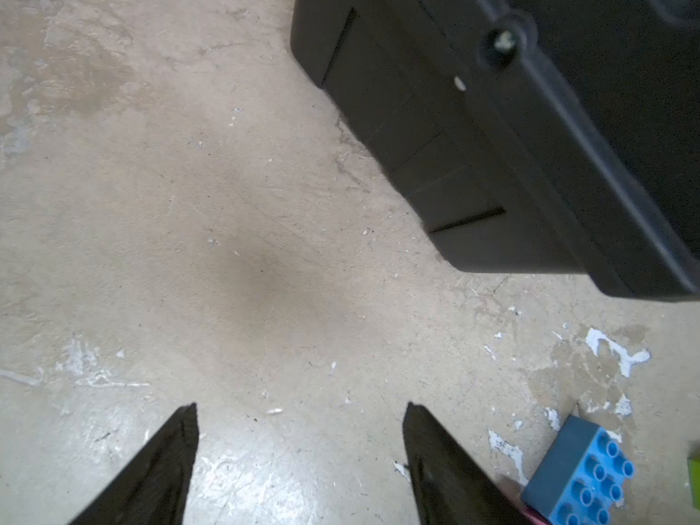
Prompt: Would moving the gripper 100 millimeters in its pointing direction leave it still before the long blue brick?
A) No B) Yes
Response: A) No

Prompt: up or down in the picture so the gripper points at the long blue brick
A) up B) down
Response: B) down

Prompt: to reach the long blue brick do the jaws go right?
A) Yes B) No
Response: A) Yes

